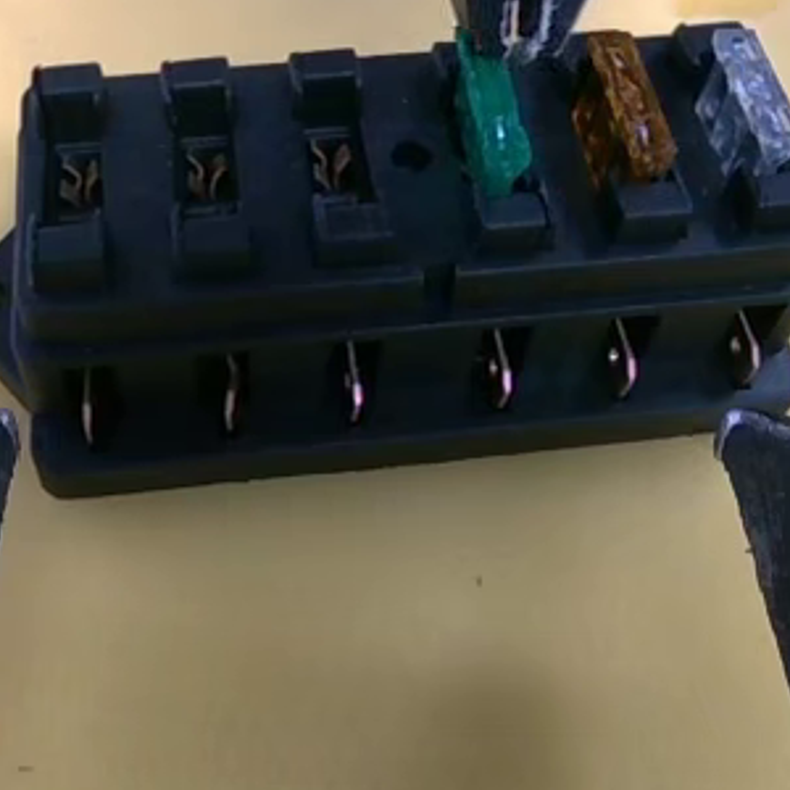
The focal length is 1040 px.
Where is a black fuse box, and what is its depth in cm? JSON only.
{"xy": [256, 275], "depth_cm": 12.3}
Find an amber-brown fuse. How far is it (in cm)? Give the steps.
Pixel: (625, 135)
Edges: (576, 122), (656, 95)
Size in the image = √((656 - 576)² + (122 - 95)²) = 84 px
True size ≈ 1.0 cm
Distance = focal length × true size / size in the image = 1040 × 1.0 / 84 = 12.4 cm
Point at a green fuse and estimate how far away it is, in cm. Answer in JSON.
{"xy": [491, 127], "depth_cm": 12.7}
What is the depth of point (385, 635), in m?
0.130
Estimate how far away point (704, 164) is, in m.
0.132
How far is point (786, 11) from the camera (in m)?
0.188
